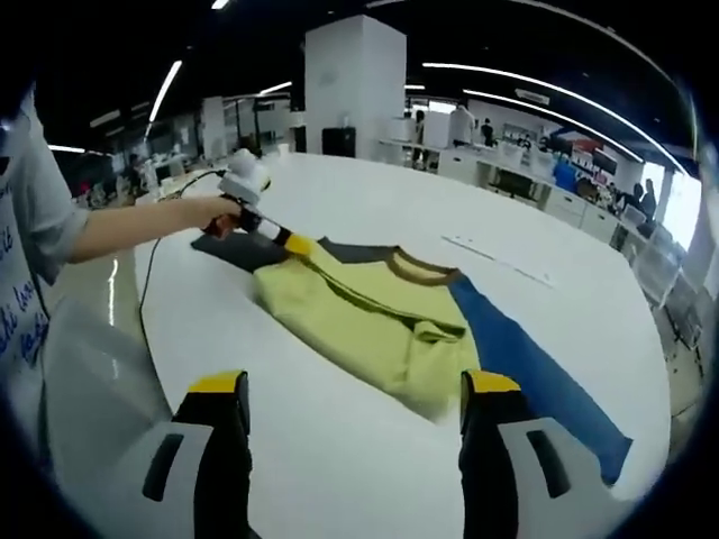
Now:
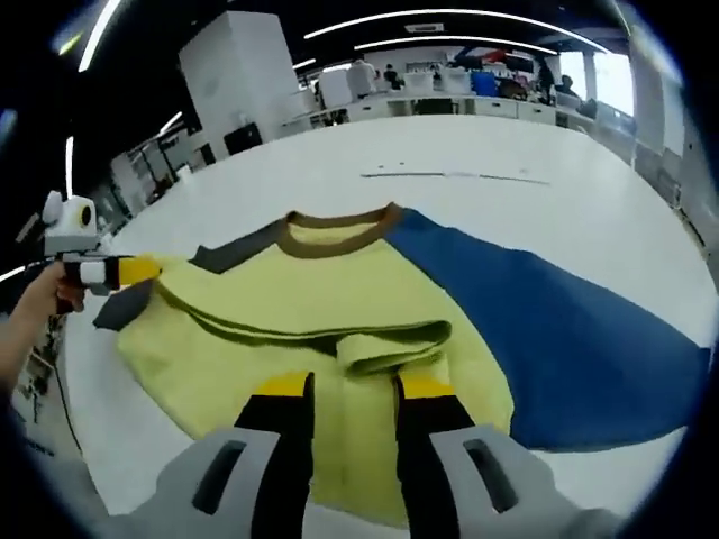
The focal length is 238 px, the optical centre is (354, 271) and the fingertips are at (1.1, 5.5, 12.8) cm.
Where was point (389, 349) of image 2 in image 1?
[439, 332]
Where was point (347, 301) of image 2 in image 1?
[422, 308]
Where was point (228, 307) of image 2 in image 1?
[356, 286]
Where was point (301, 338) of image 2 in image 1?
[401, 314]
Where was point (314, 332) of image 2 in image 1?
[408, 313]
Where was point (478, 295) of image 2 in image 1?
[481, 330]
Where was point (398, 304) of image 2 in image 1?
[444, 318]
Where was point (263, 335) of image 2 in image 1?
[379, 306]
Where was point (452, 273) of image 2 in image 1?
[473, 316]
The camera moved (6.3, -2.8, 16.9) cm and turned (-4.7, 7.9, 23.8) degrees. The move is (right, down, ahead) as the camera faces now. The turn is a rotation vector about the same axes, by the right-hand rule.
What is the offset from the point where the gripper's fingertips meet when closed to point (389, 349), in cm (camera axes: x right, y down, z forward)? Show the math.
Same point in image 1: (439, 332)
Lens distortion: small
Without the rotation = (439, 332) rotated by (4.7, -7.9, -23.8) degrees = (416, 279)
Shift in y = 279 - 349 = -70 px
Pixels from centre = 279 - 271 = 8 px
Depth = (focal length * move down - pixels from centre * move ahead) / shift = (238 * (-2.8) - 8 * 16.9) / (-70) = (-666.4 - 135.2) / (-70) = -801.6 / (-70) = 11.5 cm
Right of the camera ~ 1.7 cm
Down from the camera ~ 3.9 cm
From the fingertips = (right, down, depth) - fingertips = (1.7, 3.9, 11.5) - (1.1, 5.5, 12.8) = (0.6, -1.6, -1.3) cm
Would closing now pinch that exact spot? maybe
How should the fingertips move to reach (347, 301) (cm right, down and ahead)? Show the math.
Same point in image 1: (422, 308)
Lens distortion: too large to triangulate
Depth ~ 16.4 cm
Right of the camera = (x - centre x) * depth / focal length = (347 - 354) * 16.4 / 238 = -0.5 cm
Down from the camera = (y - centre y) * depth / focal length = (301 - 271) * 16.4 / 238 = 2.1 cm
From the fingertips = (right, down, depth) - fingertips = (-0.5, 2.1, 16.4) - (1.1, 5.5, 12.8) = (-1.6, -3.4, 3.6) cm
Would closing now pinch that exact spot? no
